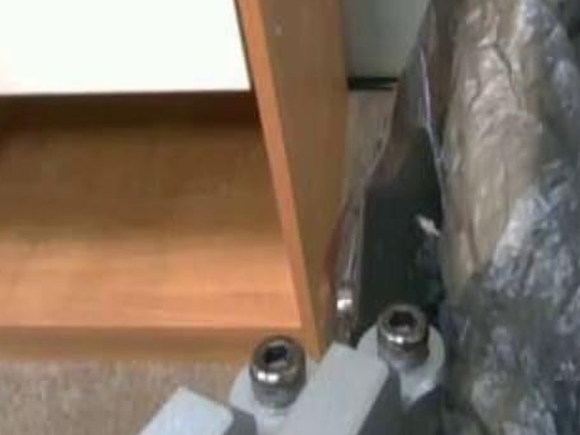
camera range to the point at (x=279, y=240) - 59.4 cm
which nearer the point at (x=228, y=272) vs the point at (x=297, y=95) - the point at (x=297, y=95)
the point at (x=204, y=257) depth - 59.8 cm
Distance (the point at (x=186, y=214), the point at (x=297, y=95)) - 21.8 cm
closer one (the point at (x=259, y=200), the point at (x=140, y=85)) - the point at (x=140, y=85)
